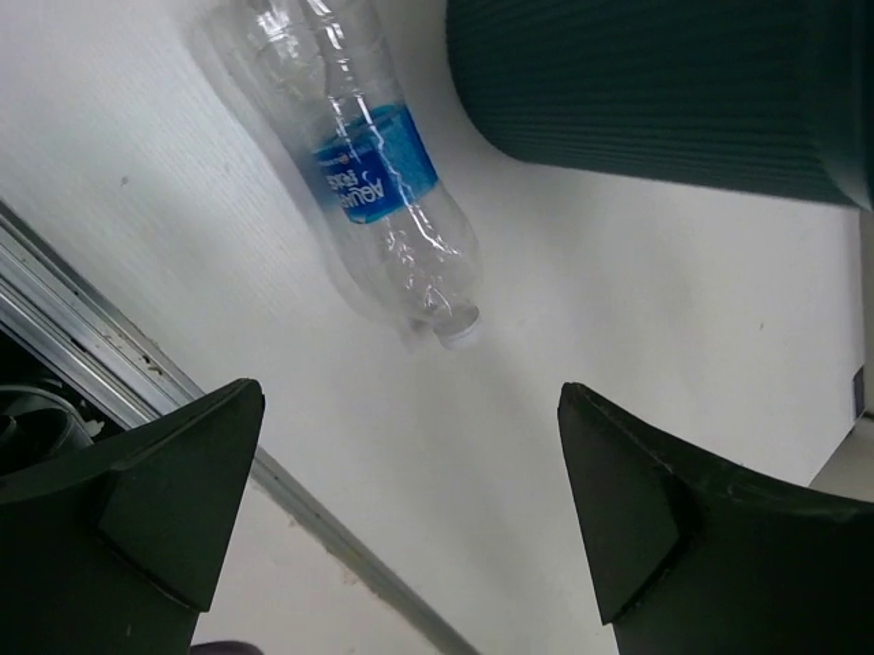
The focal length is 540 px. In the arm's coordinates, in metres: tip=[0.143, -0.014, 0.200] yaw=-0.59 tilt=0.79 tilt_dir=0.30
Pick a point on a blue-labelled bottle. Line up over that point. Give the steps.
Blue-labelled bottle: pixel (320, 48)
Spot straight below the gripper: (237, 277)
Offset right in the image ≈ 0.037 m
Offset up in the image ≈ 0.114 m
Image right, in the arm's axes = (cos(yaw), sin(yaw)) = (cos(-0.59), sin(-0.59)) = (0.831, -0.556)
Image up, in the arm's axes = (-sin(yaw), cos(yaw)) = (0.556, 0.831)
Move = offset right * image right + offset up * image up = 0.037 * (0.831, -0.556) + 0.114 * (0.556, 0.831) = (0.094, 0.074) m
Goal = tip + move = (0.143, -0.014) + (0.094, 0.074) = (0.237, 0.060) m
Distance to move = sqrt(0.094^2 + 0.074^2) = 0.120 m
Lined up before moving (within 0.02 m)? 0.120 >= 0.02, so no
